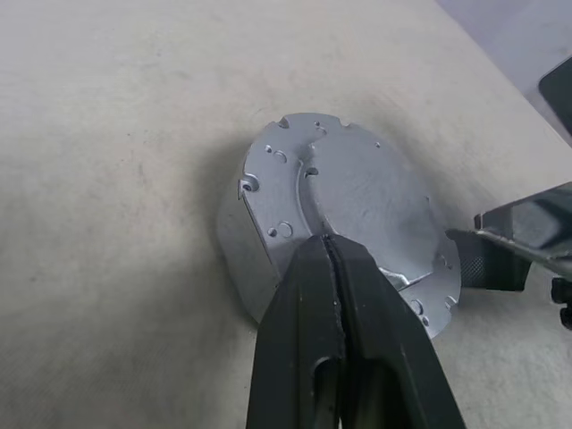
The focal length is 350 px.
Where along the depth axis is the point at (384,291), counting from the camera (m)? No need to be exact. 0.07
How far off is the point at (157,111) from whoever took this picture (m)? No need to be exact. 0.15
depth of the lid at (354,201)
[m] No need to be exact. 0.12
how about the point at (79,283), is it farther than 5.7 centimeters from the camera yes
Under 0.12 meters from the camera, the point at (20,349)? yes
